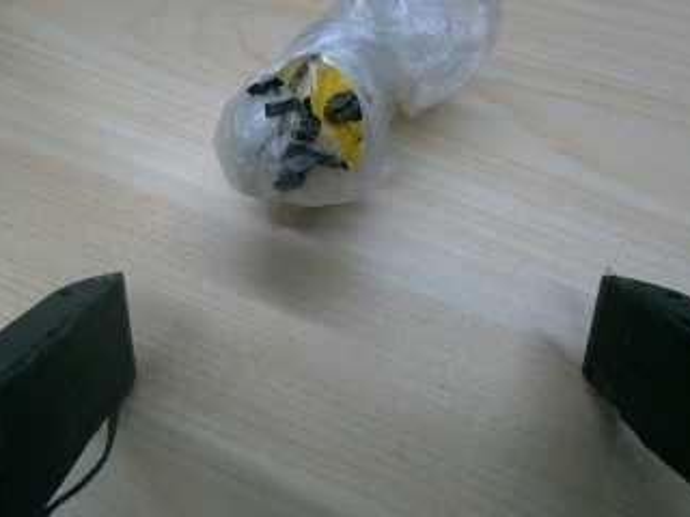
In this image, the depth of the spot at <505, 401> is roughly 0.096m.
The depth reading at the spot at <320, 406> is 0.093m.
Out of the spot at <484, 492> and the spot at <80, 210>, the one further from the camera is the spot at <80, 210>.
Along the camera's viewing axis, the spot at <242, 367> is 0.096m out.
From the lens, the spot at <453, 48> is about 0.104m away.
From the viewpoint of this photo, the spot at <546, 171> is 0.123m away.
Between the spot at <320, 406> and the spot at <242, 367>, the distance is 0.018m.
